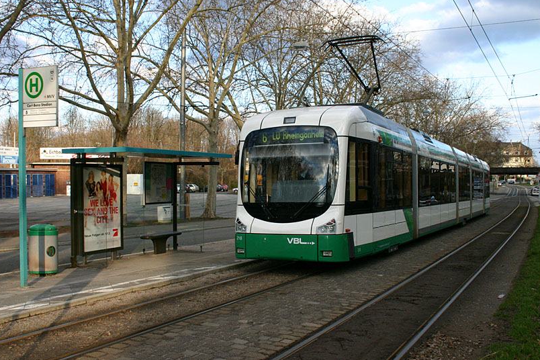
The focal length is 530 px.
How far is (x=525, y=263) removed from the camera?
38.8 ft

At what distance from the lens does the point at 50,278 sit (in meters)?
9.92

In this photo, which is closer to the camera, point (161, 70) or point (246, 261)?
point (246, 261)

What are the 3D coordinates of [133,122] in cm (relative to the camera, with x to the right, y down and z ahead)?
(-1415, -595, 5472)

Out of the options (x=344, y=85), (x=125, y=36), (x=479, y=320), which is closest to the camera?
(x=479, y=320)

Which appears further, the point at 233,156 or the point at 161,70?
the point at 161,70

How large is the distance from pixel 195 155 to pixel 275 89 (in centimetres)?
1773

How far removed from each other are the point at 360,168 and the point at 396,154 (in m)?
2.60

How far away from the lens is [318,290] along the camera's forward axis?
29.8 ft

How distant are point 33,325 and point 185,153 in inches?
247

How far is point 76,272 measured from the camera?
10.6m

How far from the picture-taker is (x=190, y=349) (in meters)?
5.78

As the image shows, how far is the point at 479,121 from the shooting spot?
5179 cm

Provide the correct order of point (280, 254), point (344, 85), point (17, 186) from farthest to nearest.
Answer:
1. point (17, 186)
2. point (344, 85)
3. point (280, 254)

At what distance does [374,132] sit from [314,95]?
2454cm

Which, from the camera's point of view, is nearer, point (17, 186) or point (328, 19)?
point (328, 19)

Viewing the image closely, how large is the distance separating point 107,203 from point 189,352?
678 cm

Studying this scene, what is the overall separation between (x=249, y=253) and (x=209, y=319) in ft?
11.4

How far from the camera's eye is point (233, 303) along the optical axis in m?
8.10

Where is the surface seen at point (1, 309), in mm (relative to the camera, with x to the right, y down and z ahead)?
(-3725, 1800, 7309)

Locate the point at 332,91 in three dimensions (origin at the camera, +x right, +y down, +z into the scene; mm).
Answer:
(4370, -6145, 36739)

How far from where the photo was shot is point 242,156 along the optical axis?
1098 cm

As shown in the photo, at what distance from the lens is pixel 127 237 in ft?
49.4
